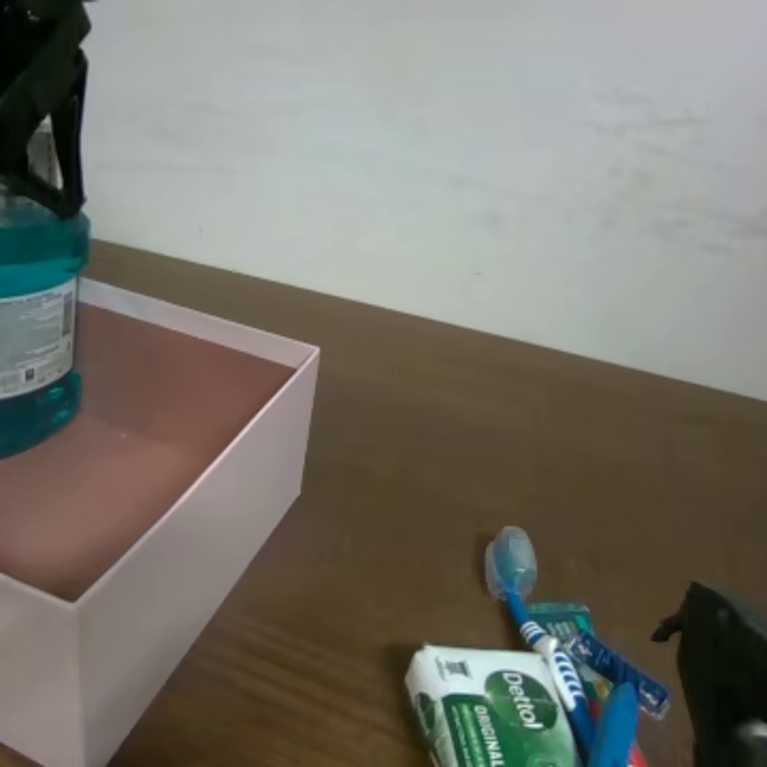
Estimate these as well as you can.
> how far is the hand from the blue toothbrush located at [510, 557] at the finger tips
around 26.3 centimetres
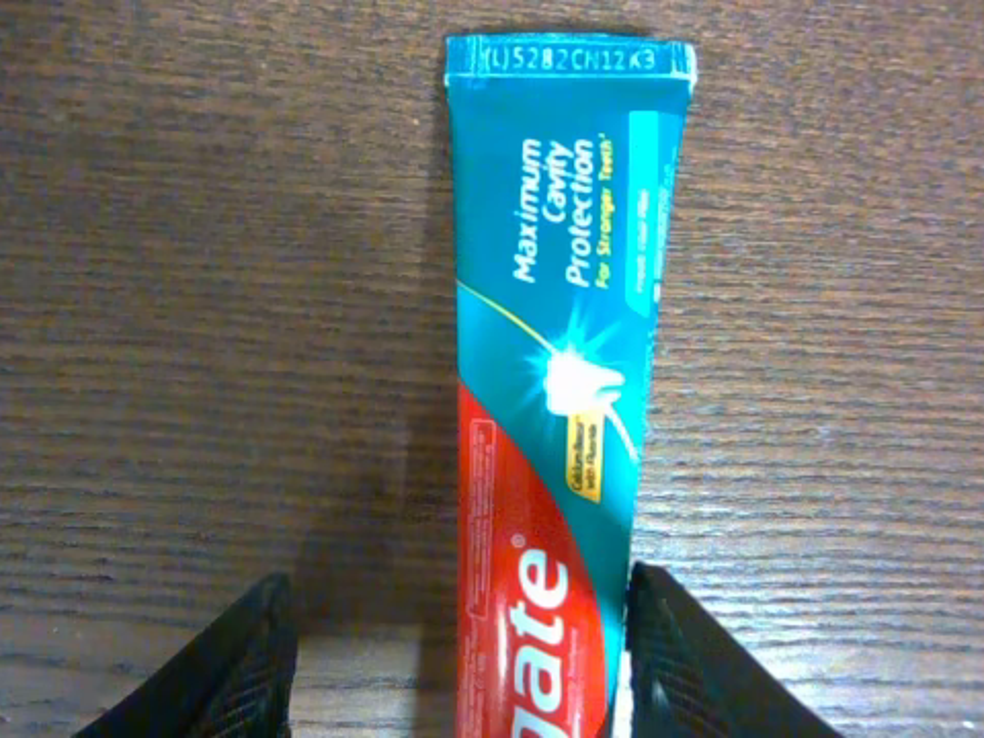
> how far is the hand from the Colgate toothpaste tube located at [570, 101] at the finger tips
around 7.3 centimetres
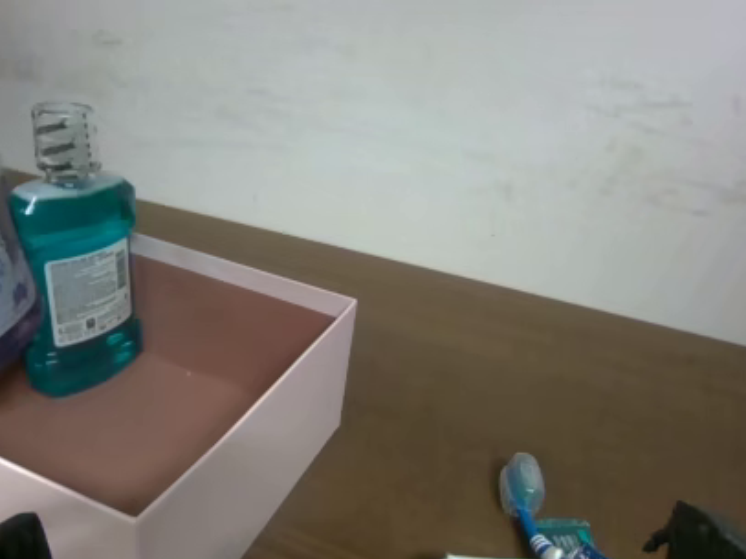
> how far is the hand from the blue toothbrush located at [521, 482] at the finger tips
around 26.1 centimetres
